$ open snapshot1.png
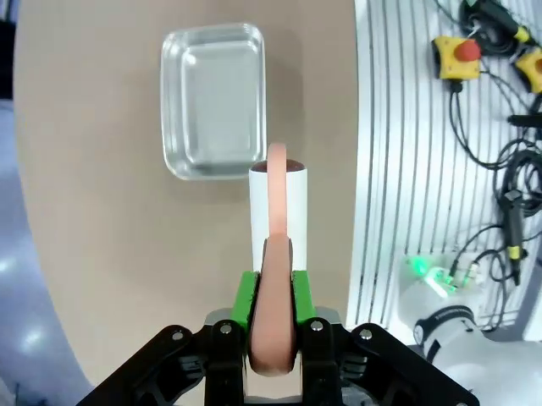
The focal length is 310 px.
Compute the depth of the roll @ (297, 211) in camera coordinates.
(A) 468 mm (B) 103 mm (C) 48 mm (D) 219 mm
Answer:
D
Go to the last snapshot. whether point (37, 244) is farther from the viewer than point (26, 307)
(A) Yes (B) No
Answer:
B
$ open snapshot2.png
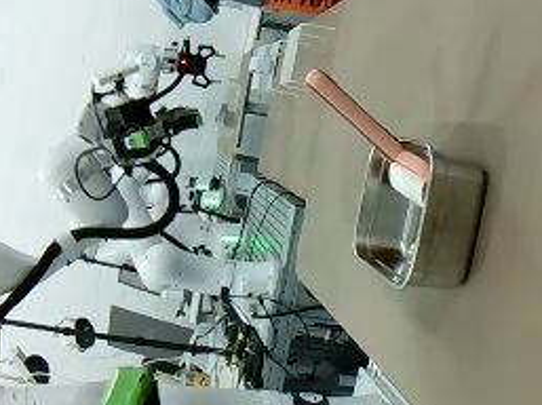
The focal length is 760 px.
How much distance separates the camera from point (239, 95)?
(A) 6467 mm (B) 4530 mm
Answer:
B
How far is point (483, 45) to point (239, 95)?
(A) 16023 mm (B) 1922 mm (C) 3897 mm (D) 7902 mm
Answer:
C
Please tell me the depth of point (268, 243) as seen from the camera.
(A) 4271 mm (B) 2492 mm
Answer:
B
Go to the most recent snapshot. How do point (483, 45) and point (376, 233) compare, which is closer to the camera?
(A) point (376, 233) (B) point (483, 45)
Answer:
B
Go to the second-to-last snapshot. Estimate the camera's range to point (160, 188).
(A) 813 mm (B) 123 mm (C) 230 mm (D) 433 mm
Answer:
D
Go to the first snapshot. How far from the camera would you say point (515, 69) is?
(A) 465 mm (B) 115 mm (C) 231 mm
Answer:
A
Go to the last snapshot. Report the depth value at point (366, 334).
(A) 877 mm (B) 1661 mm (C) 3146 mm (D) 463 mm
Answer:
A
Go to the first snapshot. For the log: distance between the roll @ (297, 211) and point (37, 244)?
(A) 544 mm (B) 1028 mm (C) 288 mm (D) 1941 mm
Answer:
A
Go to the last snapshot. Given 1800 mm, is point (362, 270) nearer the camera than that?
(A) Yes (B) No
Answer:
A
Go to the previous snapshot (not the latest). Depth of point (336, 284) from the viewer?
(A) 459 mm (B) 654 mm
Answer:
A
